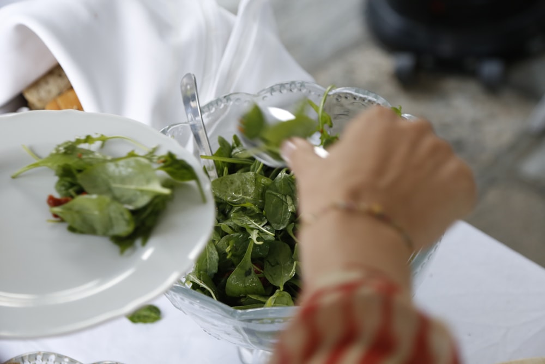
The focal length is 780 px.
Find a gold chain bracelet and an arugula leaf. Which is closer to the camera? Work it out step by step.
Gold chain bracelet: at (366, 210), depth ≈ 43.7 cm
Arugula leaf: at (74, 154), depth ≈ 53.5 cm
Comparison: 43.7 < 53.5
Closer: gold chain bracelet
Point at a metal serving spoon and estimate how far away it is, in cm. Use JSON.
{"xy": [196, 121], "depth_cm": 66.9}
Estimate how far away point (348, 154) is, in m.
0.45
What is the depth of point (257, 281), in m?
0.63
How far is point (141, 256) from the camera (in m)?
0.49
